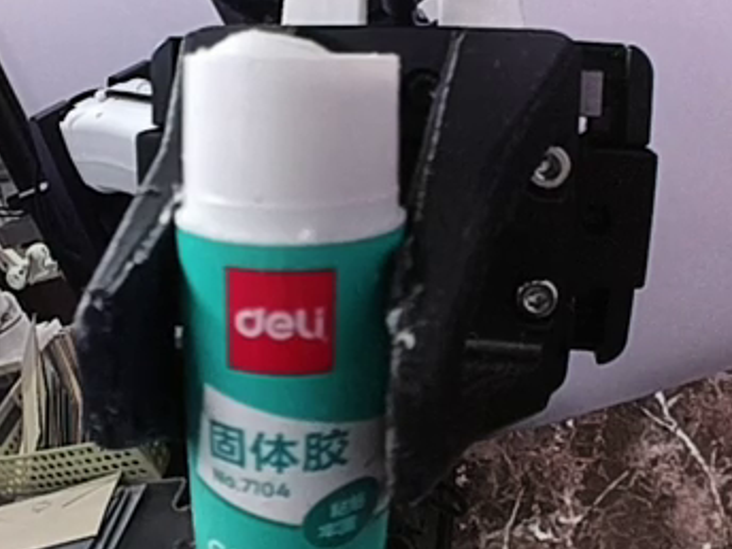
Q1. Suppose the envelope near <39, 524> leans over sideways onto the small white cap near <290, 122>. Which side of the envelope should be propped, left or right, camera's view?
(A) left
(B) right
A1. B

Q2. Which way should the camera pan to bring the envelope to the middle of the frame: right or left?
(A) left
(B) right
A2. A

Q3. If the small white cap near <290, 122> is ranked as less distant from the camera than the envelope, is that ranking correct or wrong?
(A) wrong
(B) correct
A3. B

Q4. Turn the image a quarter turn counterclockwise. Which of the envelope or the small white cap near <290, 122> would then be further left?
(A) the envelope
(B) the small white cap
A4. B

